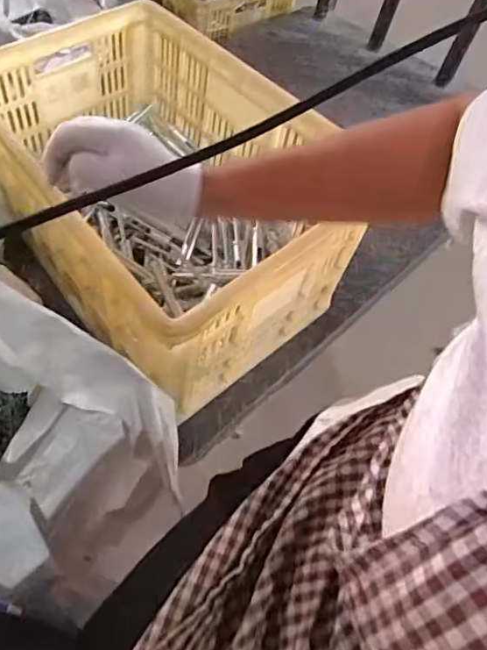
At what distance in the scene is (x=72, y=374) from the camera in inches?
17.59

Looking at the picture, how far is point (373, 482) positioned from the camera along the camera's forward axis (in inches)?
11.67

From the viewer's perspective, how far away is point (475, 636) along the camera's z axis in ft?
0.626

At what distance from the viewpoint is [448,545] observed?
0.196 m

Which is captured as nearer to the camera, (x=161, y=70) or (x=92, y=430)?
(x=92, y=430)

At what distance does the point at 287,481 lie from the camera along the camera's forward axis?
0.367 metres

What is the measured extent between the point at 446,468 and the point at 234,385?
1.604ft

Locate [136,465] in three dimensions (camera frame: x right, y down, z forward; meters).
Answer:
(-0.115, 0.130, 0.546)

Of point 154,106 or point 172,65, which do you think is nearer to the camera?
point 172,65

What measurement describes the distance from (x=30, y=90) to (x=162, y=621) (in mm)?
625

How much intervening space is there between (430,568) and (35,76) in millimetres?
686

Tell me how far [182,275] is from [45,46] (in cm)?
36.2

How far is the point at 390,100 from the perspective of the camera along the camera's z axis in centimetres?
101.9

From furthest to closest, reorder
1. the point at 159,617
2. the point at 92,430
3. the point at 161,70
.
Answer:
the point at 161,70, the point at 92,430, the point at 159,617

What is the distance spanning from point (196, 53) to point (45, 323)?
1.435 ft

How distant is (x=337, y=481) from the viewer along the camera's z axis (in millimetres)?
344

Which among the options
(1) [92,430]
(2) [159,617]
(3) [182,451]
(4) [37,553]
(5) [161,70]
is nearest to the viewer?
(2) [159,617]

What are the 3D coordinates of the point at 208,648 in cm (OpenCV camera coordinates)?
(-2.6, 17.0, 33.3)

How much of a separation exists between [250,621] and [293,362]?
42.6cm

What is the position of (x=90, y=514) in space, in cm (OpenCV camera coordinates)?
(-16.6, 18.4, 56.8)

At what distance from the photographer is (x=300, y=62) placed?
3.448 ft

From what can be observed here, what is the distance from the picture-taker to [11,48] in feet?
1.897

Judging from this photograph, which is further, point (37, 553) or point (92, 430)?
point (92, 430)
